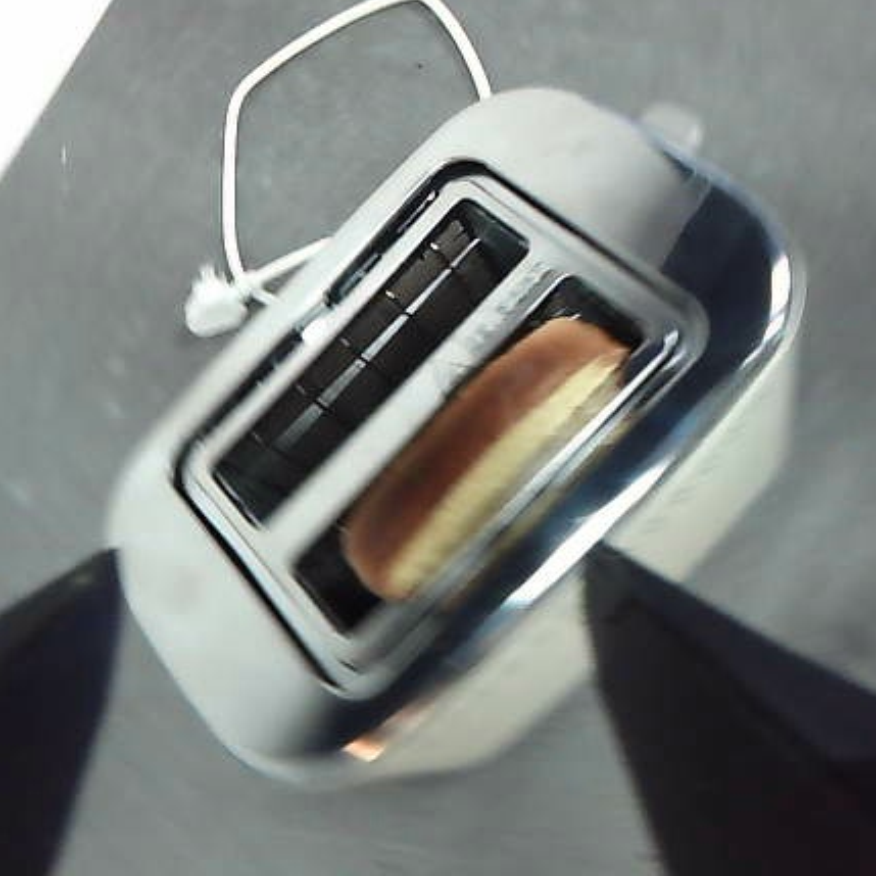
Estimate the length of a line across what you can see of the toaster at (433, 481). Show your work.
Physical size ≈ 24.7 cm
Opposite edges: (205, 719), (725, 180)
Size in the image = √((725 − 205)² + (719 − 180)²) = 749 px
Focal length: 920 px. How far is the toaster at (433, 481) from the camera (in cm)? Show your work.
Depth = focal length × physical size ÷ size in the image = 920 × 24.7 ÷ 749 = 30.3 cm
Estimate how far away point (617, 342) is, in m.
0.306
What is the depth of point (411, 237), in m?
0.341
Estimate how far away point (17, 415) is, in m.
0.641
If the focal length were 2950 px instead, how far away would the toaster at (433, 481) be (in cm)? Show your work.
Depth = focal length × physical size ÷ size in the image = 2950 × 24.7 ÷ 749 = 97.3 cm
